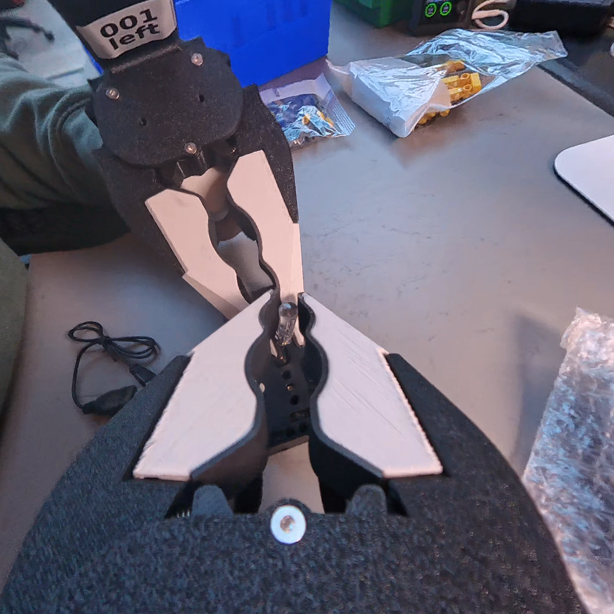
Input: Checking: how far is the spot at pixel (558, 136) from my camera right now (centimetres)?
Output: 31.5
Input: How far are the spot at pixel (300, 494) and the spot at pixel (423, 34) from each other (centimetres)?
Output: 57.7
Input: how far away is the spot at pixel (567, 43) from the camera in this shot
Report lengths in centimetres.
Output: 40.5
